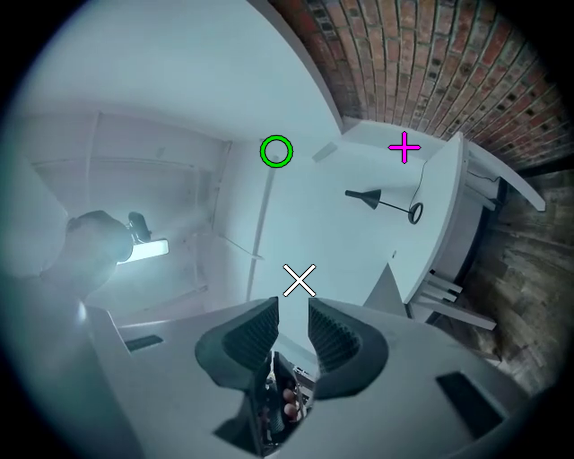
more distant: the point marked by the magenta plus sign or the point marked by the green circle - The point marked by the green circle.
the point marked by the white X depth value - 134 cm.
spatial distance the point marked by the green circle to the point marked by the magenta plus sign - 102 cm.
